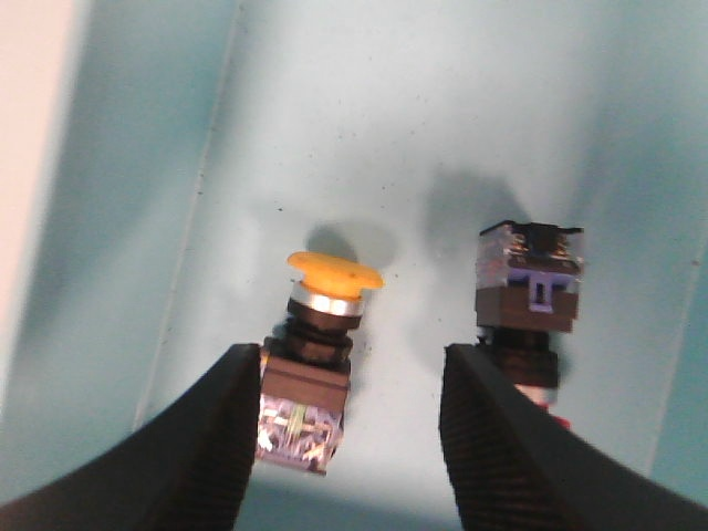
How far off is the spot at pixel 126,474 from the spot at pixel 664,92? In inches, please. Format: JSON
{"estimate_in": 9.9}
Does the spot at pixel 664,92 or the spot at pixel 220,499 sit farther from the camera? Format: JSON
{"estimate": "spot at pixel 664,92"}
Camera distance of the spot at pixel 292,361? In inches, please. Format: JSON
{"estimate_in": 8.0}
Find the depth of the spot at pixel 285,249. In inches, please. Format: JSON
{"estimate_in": 9.2}
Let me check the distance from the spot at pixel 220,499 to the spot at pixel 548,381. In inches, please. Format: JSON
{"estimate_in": 6.2}
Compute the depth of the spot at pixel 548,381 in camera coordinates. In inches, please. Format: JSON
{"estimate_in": 7.8}
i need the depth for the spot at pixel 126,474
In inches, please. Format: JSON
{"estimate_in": 2.7}
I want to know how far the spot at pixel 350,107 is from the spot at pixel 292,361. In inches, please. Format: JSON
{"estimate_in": 4.3}
